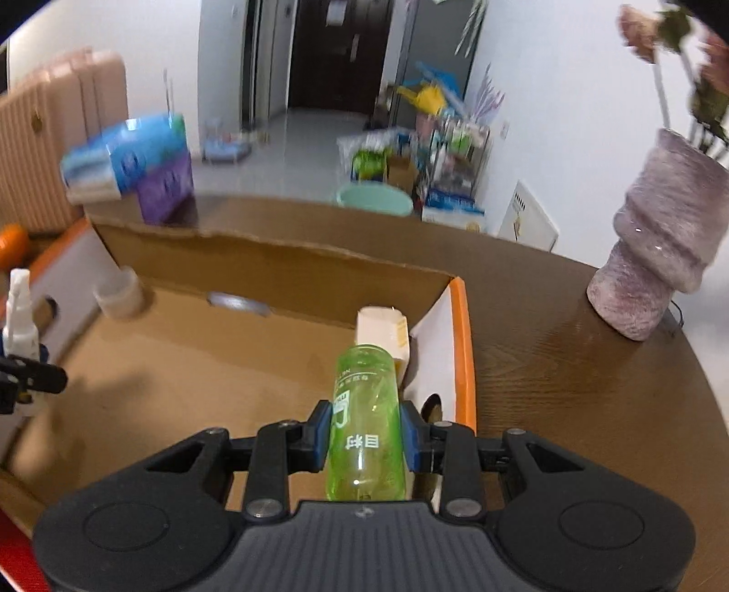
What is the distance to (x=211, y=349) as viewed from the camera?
0.762 feet

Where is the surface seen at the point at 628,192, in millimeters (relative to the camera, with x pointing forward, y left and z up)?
(270, -291, 152)

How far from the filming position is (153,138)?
266mm

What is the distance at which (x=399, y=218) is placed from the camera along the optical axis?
405 mm

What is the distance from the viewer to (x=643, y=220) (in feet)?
0.812

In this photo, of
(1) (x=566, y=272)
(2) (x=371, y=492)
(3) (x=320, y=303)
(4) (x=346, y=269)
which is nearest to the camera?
(2) (x=371, y=492)

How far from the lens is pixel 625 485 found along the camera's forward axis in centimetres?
5.2

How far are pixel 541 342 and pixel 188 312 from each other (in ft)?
1.028

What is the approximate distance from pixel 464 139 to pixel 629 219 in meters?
1.401

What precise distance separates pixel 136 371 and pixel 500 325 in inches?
12.11

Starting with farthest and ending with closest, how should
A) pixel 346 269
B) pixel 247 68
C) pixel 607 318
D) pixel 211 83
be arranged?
1. pixel 247 68
2. pixel 211 83
3. pixel 607 318
4. pixel 346 269

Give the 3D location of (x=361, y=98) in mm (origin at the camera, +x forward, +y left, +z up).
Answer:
(3561, 68, 2898)

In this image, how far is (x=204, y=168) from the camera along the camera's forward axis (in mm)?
2260

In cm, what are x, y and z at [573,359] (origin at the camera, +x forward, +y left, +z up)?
(27.9, -19.7, -2.9)

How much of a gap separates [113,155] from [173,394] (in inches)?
9.29

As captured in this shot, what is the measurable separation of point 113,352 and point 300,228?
9.23 inches

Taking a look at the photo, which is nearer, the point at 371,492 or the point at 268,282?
the point at 371,492

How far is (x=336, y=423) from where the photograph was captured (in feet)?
0.416

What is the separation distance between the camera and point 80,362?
0.656ft

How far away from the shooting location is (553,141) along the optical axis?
0.864 meters

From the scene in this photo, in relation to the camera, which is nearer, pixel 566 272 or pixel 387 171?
pixel 566 272

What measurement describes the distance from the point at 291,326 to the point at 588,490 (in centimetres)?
23.2

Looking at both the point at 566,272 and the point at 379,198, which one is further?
the point at 379,198
